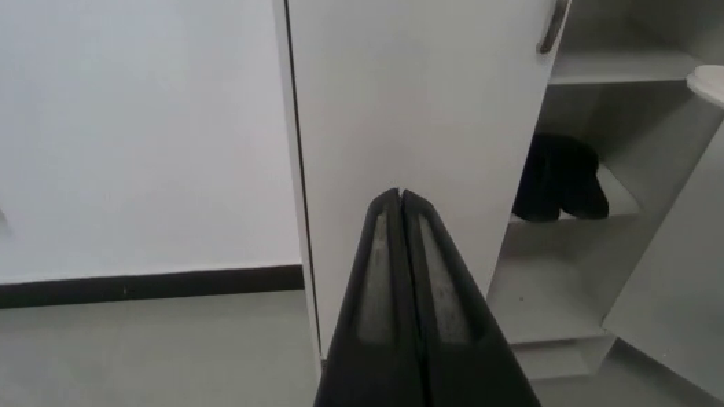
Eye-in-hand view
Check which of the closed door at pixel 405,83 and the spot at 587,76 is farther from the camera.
The spot at 587,76.
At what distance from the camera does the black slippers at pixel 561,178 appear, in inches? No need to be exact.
27 inches.
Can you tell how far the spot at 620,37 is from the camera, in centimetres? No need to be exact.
60 centimetres.
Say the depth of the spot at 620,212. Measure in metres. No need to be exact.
0.66 metres.
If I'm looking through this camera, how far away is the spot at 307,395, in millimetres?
788 millimetres.
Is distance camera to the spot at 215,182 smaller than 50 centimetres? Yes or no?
No.
